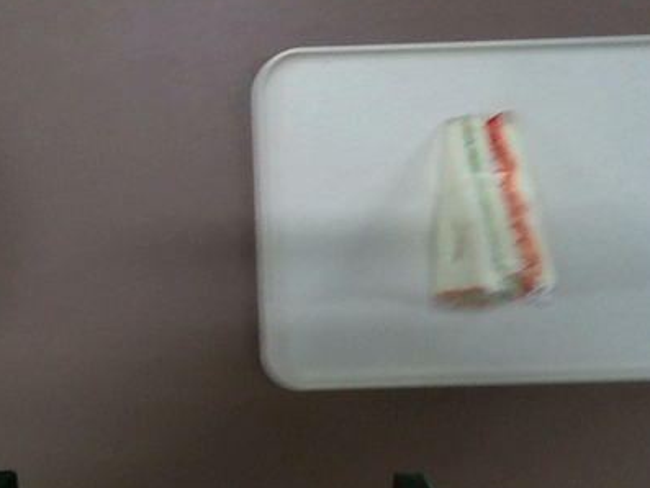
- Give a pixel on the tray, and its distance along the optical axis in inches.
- x=352, y=205, 19 inches
